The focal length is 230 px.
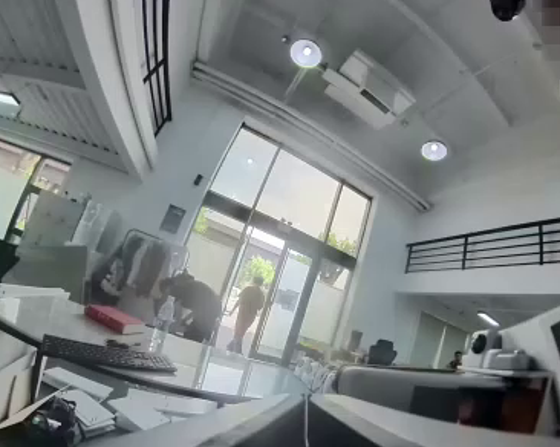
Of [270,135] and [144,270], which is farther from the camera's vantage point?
[270,135]

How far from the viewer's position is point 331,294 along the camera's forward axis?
181.44 inches

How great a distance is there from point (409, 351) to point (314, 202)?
4.26 meters

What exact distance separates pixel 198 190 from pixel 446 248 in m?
5.07

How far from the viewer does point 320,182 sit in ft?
17.29

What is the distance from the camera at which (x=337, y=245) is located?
194.02 inches

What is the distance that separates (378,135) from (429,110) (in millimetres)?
1279

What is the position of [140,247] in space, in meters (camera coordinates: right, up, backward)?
(-2.048, -0.267, -3.168)

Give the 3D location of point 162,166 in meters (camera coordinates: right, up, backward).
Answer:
(-2.016, 1.053, -3.944)

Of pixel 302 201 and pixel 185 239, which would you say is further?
pixel 302 201

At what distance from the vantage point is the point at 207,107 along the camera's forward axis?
4.58 m

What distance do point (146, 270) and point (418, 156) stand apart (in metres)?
6.16

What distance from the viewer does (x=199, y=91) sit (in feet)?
15.20

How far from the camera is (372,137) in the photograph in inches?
210.31

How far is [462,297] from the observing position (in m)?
3.89

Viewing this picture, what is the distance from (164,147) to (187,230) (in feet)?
5.26

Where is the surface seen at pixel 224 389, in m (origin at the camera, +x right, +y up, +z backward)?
(-0.212, -0.571, -0.670)

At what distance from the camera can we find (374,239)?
4992mm

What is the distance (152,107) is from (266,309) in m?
3.97

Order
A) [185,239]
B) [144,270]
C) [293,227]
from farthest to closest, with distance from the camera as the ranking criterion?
[293,227] → [185,239] → [144,270]

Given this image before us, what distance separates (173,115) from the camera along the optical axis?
4.29 m

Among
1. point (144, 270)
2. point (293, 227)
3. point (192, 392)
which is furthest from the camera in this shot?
point (293, 227)

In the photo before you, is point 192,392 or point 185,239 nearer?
point 192,392
